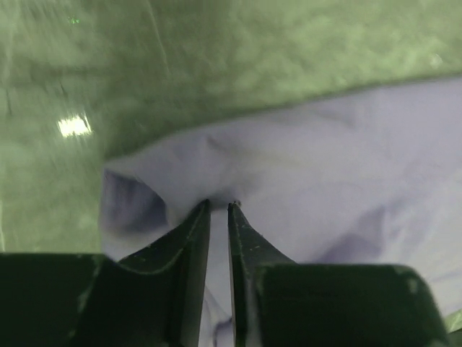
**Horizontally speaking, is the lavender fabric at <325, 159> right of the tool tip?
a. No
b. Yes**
b

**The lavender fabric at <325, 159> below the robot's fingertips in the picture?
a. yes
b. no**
b

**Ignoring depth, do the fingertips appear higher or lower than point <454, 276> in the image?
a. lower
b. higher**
b

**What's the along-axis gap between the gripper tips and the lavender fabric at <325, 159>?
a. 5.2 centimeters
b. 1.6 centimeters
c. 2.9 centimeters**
c

